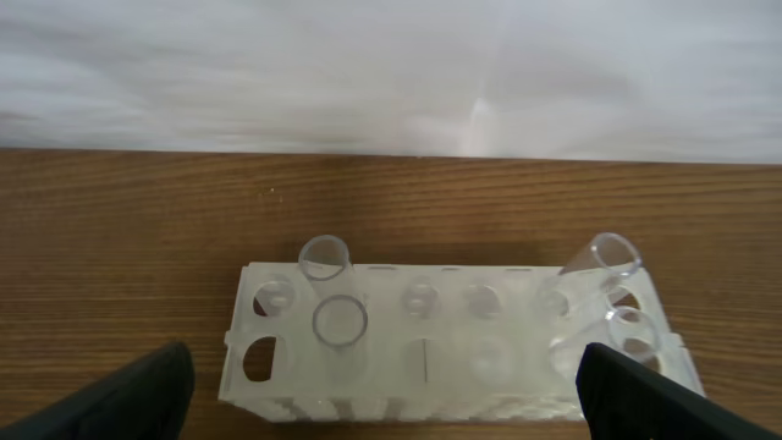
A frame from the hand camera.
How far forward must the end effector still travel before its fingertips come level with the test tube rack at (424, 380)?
4 cm
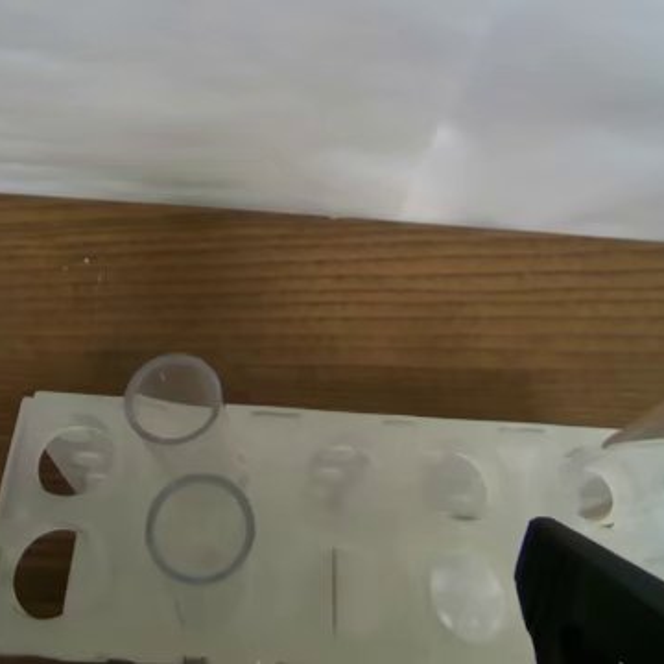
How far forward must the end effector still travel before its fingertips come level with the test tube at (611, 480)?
4 cm
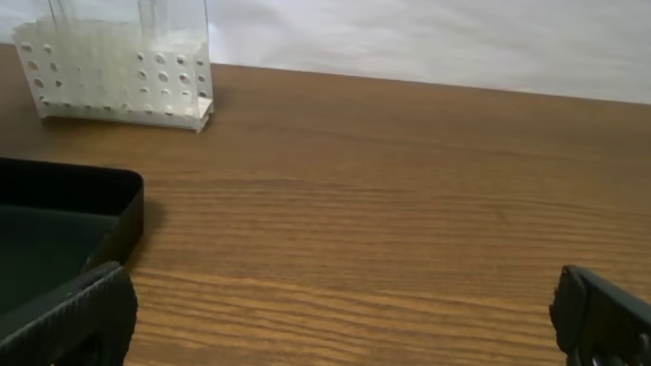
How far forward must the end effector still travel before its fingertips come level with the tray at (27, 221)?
19 cm
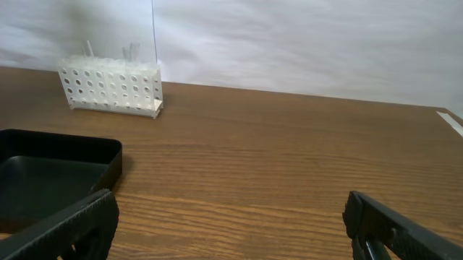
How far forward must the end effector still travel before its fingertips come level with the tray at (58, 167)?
19 cm
